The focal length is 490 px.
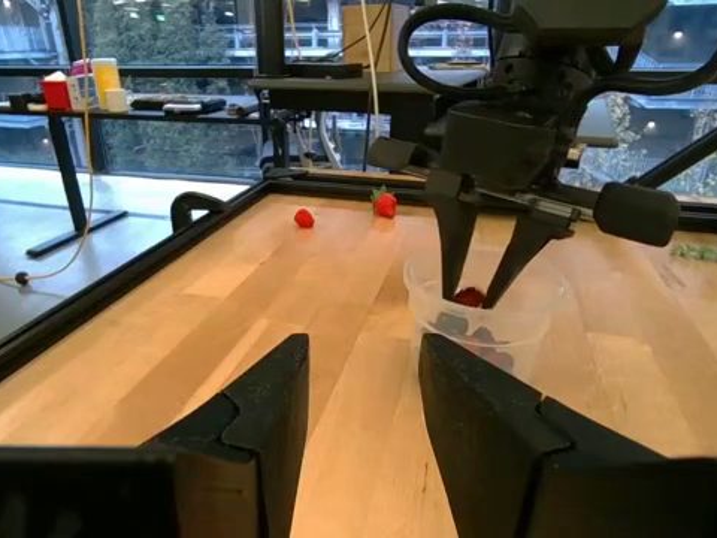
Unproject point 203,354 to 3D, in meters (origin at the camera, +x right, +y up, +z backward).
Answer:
(-0.125, -0.069, -0.382)

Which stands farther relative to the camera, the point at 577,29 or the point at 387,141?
the point at 387,141

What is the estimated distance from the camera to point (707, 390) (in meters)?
0.36

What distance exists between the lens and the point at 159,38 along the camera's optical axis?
2906 mm

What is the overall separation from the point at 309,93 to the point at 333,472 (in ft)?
3.12

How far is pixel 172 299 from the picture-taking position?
46.1cm

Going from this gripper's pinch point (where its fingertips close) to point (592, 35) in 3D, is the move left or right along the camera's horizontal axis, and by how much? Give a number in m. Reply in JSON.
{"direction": "right", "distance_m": 0.108}

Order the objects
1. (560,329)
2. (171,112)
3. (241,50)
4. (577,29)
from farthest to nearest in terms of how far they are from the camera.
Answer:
1. (241,50)
2. (171,112)
3. (560,329)
4. (577,29)

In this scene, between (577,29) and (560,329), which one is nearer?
(577,29)

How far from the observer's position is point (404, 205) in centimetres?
74.0

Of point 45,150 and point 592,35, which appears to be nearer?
point 592,35

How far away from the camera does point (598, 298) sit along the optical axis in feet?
1.61

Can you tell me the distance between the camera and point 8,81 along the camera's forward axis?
291.5cm

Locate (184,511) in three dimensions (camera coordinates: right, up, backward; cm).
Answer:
(-1.3, -1.9, -3.6)

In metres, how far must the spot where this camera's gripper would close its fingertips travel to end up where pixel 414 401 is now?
0.25

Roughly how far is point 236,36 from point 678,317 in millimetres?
3011

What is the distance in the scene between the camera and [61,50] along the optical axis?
285.0cm

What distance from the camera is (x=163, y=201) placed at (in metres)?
2.93

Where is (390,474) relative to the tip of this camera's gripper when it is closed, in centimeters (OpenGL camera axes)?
(1.6, -10.0, -17.4)

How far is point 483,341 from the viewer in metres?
0.31

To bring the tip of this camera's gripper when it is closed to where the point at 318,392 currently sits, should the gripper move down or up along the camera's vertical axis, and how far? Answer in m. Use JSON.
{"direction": "down", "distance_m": 0.069}

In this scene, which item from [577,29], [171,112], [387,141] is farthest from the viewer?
[171,112]

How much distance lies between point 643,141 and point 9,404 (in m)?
3.23

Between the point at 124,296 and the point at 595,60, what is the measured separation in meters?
0.43

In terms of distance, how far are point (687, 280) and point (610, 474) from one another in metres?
0.58

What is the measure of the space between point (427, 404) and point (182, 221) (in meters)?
0.61

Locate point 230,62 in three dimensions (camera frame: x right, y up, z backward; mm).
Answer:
(-792, 1274, -2936)
